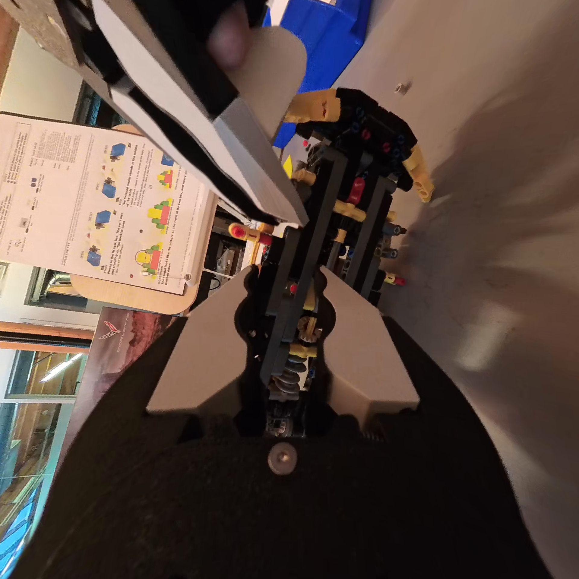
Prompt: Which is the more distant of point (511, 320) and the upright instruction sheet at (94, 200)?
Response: The upright instruction sheet at (94, 200)

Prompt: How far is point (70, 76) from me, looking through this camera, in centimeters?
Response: 318.6 centimeters

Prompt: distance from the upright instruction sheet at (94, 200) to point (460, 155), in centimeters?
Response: 57.3 centimeters

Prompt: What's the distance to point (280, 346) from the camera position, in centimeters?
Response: 14.7 centimeters

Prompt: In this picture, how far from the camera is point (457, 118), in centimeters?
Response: 16.6 centimeters

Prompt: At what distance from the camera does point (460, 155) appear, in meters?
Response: 0.159 meters

